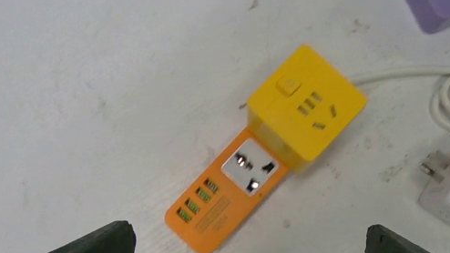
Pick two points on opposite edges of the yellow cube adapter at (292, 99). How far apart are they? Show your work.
True size: about 5.7 cm
Opposite edges: (269, 78), (334, 138)
Size in the image = sqrt((334 - 269)^2 + (138 - 78)^2) = 88 px
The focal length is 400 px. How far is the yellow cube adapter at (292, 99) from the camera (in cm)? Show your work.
Depth = focal length * true size / size in the image = 400 * 5.7 / 88 = 25.9 cm
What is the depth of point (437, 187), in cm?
31.4
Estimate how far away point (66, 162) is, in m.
0.34
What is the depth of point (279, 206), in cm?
34.1
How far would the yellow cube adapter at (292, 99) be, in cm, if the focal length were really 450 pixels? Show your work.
Depth = focal length * true size / size in the image = 450 * 5.7 / 88 = 29.1 cm
